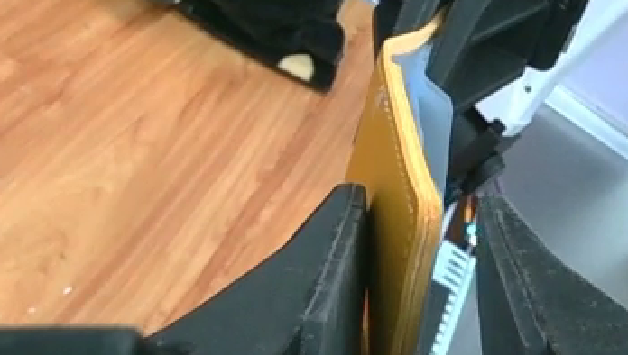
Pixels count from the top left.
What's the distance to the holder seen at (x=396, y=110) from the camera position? 136 mm
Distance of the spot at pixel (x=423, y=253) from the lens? 118 mm
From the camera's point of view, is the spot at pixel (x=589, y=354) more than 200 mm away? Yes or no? No
